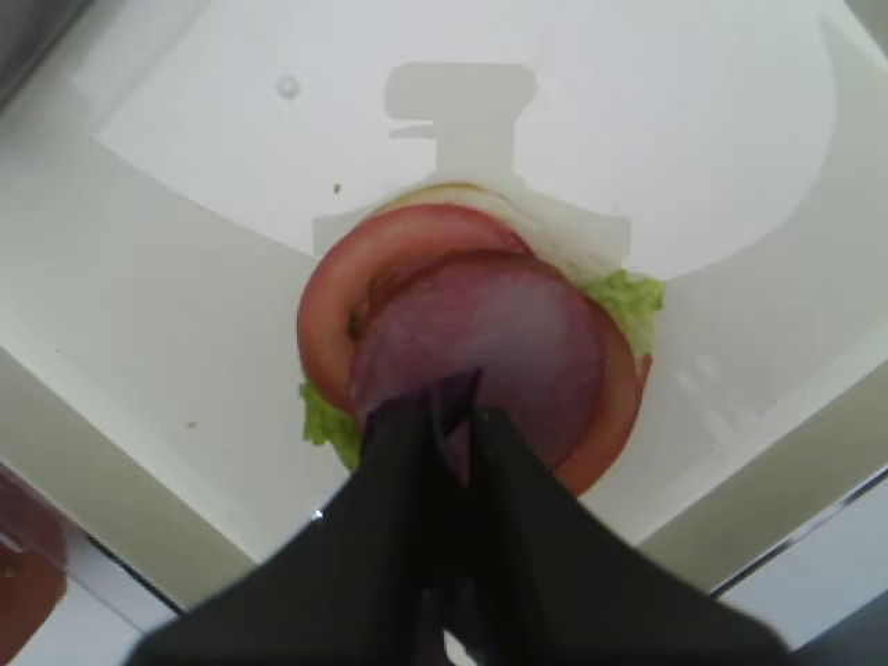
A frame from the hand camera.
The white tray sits 18.8 cm from the camera.
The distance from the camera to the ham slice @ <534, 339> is 15.9 cm.
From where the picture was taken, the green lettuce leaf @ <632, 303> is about 17.2 cm away.
